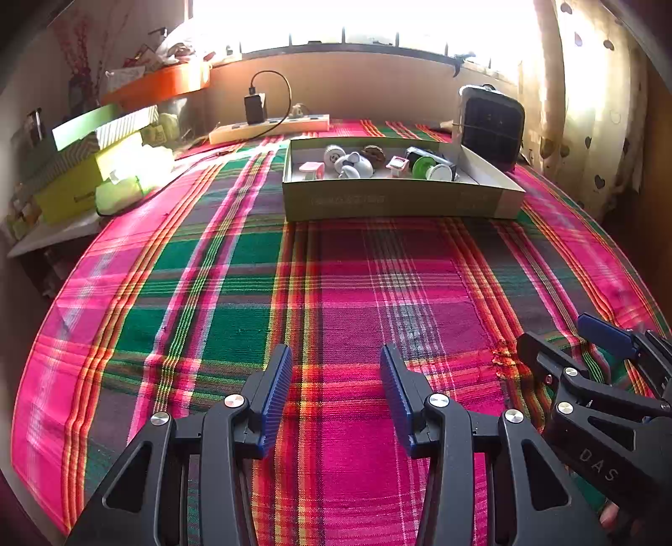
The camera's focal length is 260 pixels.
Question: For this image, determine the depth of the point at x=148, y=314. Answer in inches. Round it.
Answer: 6 in

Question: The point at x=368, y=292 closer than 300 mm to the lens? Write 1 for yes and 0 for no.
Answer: 1

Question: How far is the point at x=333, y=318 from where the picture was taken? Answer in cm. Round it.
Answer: 14 cm

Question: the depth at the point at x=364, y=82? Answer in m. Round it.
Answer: 0.52 m

